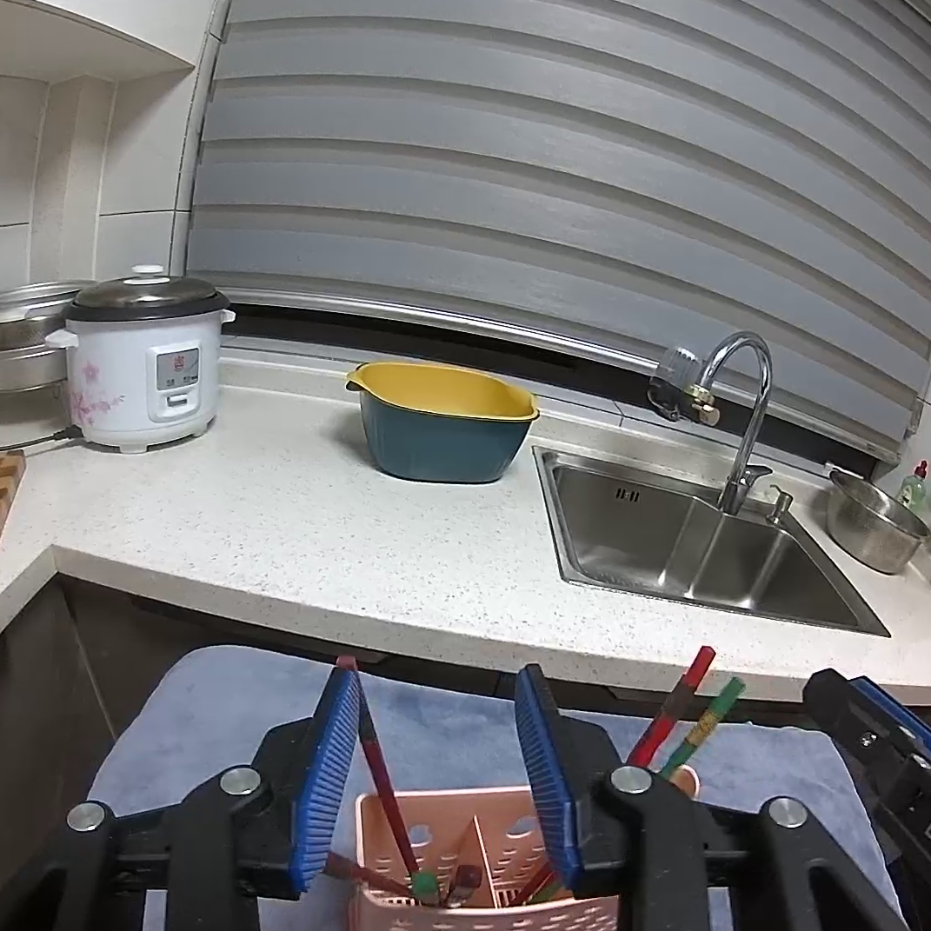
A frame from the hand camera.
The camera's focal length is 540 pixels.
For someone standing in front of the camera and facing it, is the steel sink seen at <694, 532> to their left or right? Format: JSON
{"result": "left"}

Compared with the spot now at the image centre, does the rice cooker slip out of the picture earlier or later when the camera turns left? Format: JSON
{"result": "later"}

